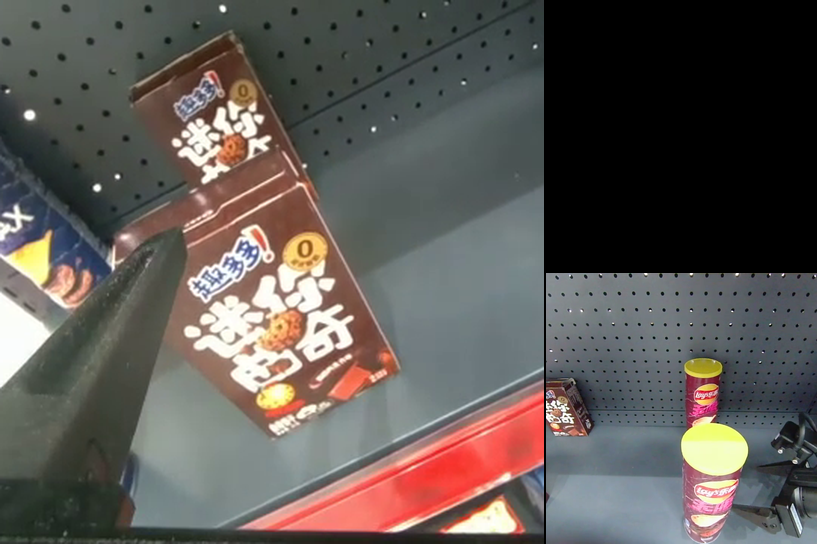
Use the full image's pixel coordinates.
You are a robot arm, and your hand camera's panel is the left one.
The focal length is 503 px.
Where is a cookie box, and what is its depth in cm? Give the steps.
Pixel: (286, 324)
Endpoints: (174, 345), (341, 258)
Apparent span = sqrt((341 - 174)^2 + (345 - 258)^2) = 188 px
Physical span: about 9.1 cm
Distance from the camera = focal length * physical span / apparent span = 503 * 9.1 / 188 = 24.3 cm
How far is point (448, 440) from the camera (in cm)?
27.7
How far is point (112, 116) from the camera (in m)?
0.407
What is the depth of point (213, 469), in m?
0.317
